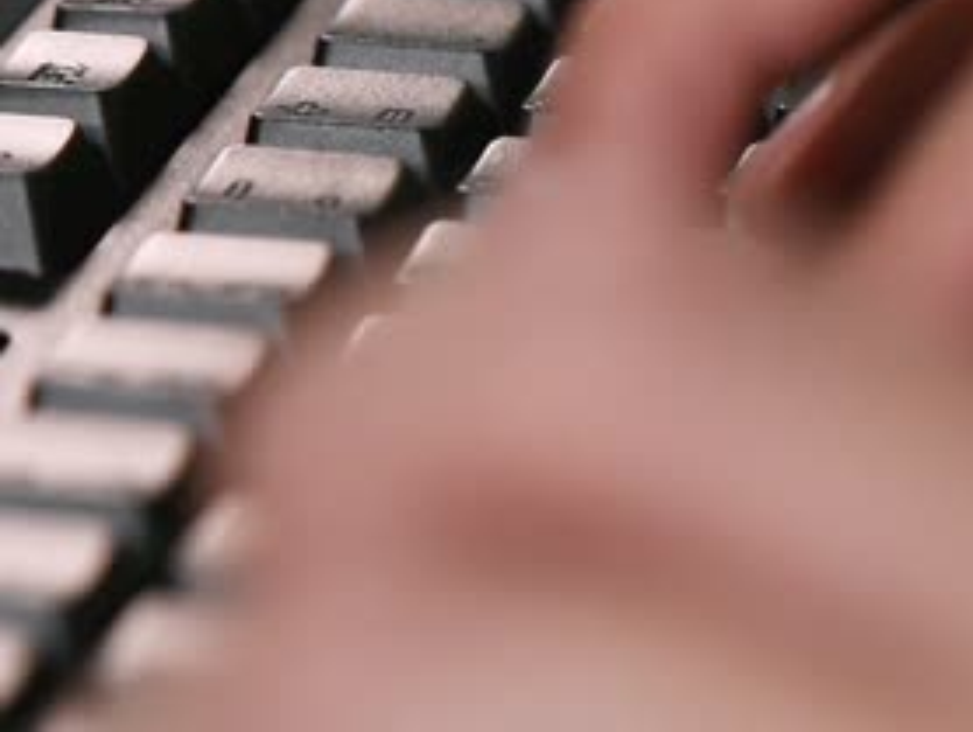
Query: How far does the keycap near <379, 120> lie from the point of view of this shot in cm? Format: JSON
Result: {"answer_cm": 33.9}
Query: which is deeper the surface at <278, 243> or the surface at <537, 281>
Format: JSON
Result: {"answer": "surface at <278, 243>"}
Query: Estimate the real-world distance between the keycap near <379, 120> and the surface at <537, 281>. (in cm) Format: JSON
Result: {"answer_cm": 6.2}
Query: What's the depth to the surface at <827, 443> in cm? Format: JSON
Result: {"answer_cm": 27.0}
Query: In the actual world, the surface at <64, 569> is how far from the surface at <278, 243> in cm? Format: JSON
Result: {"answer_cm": 3.4}
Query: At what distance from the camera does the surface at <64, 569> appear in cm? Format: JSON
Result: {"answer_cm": 29.9}
